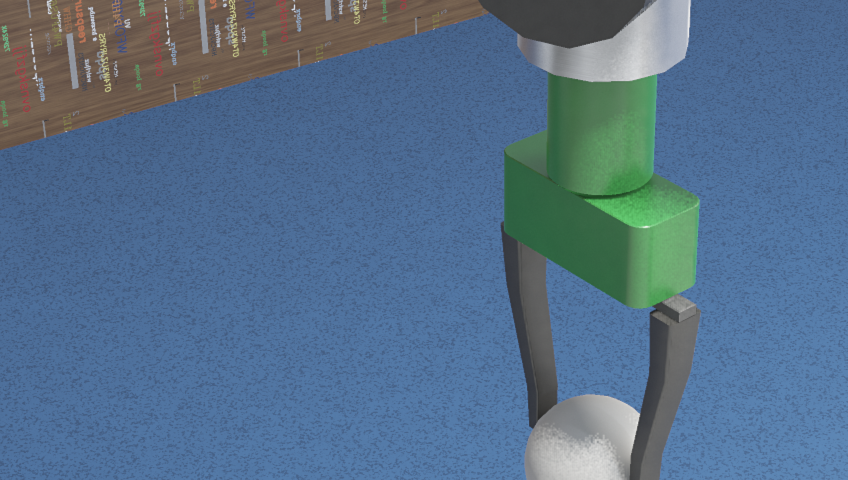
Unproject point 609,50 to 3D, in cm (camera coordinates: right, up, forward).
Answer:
(7.8, 8.0, 92.8)

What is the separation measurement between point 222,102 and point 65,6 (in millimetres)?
342

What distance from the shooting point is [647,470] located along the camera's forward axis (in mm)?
1044

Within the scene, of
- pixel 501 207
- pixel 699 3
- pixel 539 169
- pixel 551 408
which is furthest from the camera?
pixel 699 3

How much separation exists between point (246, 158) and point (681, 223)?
2.743m

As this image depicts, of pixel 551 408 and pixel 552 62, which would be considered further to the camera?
pixel 551 408

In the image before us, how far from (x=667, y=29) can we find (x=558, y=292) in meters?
2.370

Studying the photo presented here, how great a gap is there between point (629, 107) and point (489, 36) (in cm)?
312.5

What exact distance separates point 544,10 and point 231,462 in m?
2.096

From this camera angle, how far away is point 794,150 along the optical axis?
3.659 metres

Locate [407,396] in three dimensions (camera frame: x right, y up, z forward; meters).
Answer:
(-0.023, -0.218, 3.069)

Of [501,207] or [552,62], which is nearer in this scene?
[552,62]

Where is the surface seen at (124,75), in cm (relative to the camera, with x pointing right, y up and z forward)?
(-51.6, 28.3, 379.2)

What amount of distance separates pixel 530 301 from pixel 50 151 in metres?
2.739

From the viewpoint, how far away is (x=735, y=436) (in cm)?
296.9

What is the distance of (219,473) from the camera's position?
9.597ft

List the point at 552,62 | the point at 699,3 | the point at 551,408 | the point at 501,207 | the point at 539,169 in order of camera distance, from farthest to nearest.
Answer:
1. the point at 699,3
2. the point at 501,207
3. the point at 551,408
4. the point at 539,169
5. the point at 552,62

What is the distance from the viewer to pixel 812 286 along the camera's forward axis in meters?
3.292

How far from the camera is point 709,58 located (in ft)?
13.009

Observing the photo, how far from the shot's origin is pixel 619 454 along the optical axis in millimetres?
1053

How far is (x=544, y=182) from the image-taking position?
100.1 cm

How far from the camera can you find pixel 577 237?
995 mm
